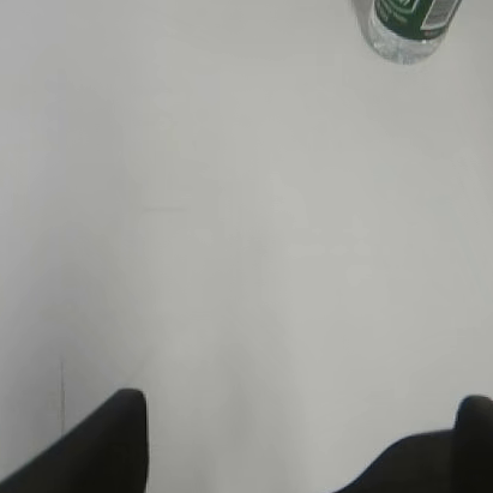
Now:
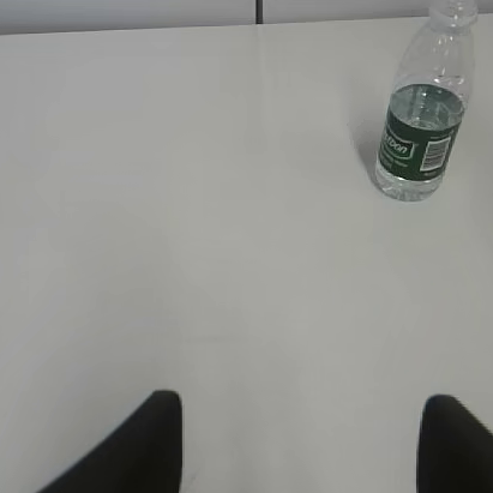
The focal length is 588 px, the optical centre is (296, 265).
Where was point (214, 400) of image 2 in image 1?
[171, 276]
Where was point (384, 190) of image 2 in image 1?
[375, 46]
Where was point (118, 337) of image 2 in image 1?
[64, 198]
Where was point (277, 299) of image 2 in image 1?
[246, 168]
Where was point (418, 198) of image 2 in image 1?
[412, 61]
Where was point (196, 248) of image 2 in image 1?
[155, 99]
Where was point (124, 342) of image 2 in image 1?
[71, 204]
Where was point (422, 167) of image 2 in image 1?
[424, 24]
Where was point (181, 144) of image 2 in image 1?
out of view
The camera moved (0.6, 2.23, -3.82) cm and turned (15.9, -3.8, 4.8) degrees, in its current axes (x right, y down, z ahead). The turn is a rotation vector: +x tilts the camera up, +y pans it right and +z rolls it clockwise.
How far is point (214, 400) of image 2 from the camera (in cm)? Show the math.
Same point in image 1: (171, 276)
Lens distortion: small
Corrected for the turn = (171, 276) rotated by (-15.9, 3.8, -4.8) degrees = (215, 453)
Disparity in y = 453 - 400 = 53 px
Pixels from centre = 453 - 265 = 188 px
Depth = (focal length · move down - pixels from centre · move ahead) / disparity = (588 · 2.23 - 188 · (-3.82)) / 53 = (1311.24 - (-718.16)) / 53 = 2029.4 / 53 = 38.3 cm
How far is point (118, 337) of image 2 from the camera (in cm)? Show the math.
Same point in image 1: (64, 198)
Lens distortion: small
Corrected for the turn = (64, 198) rotated by (-15.9, 3.8, -4.8) degrees = (108, 380)
Disparity in y = 380 - 337 = 43 px
Pixels from centre = 380 - 265 = 115 px
Depth = (focal length · move down - pixels from centre · move ahead) / disparity = (588 · 2.23 - 115 · (-3.82)) / 43 = (1311.24 - (-439.3)) / 43 = 1750.54 / 43 = 40.7 cm
